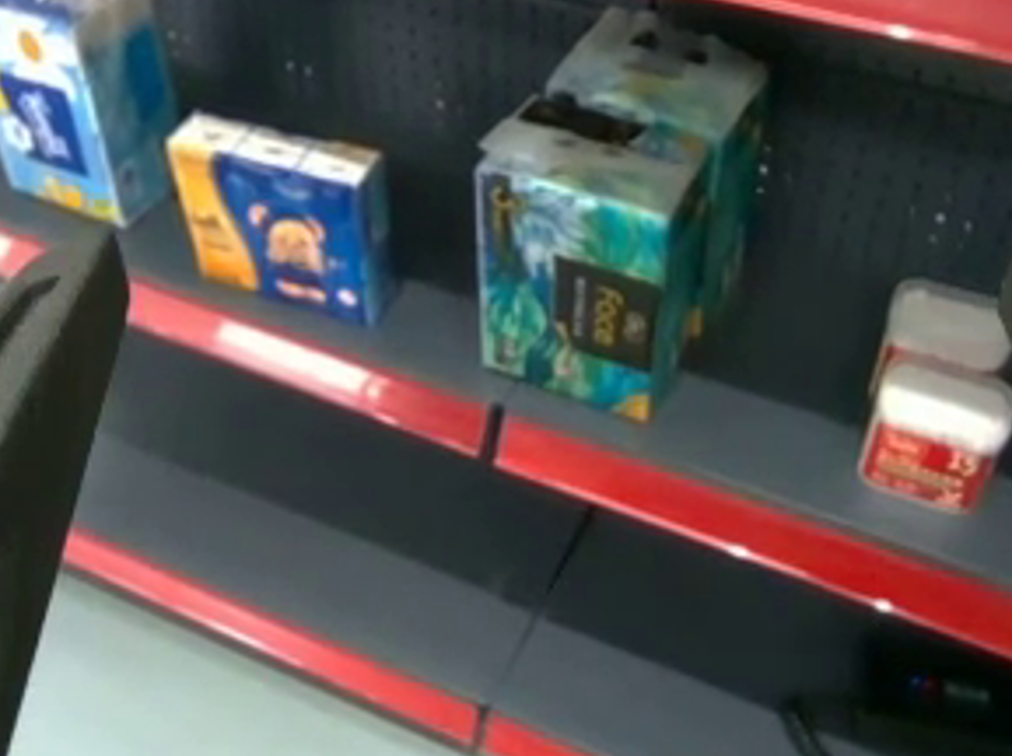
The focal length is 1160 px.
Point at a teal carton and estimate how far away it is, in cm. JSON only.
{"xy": [593, 232], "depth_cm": 70.3}
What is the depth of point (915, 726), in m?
0.985
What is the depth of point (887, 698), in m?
1.006
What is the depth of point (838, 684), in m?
1.021
